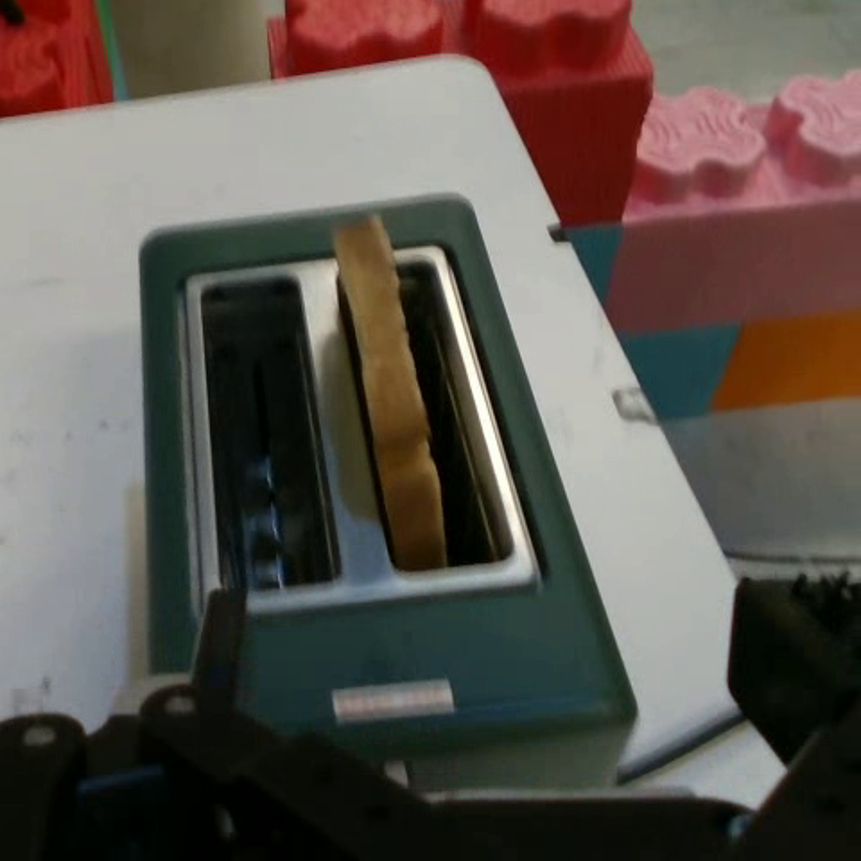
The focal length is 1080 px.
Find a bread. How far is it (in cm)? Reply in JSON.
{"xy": [391, 404], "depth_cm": 28.8}
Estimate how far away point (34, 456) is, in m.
0.550
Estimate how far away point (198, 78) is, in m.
1.858
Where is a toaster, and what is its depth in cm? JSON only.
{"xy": [574, 664], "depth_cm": 28.4}
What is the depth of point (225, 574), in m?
0.312
